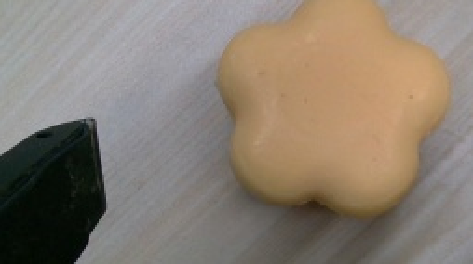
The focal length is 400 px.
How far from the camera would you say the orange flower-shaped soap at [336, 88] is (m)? The orange flower-shaped soap at [336, 88] sits about 0.103m away.
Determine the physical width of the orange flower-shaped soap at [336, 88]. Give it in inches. Roughly 2.2in.
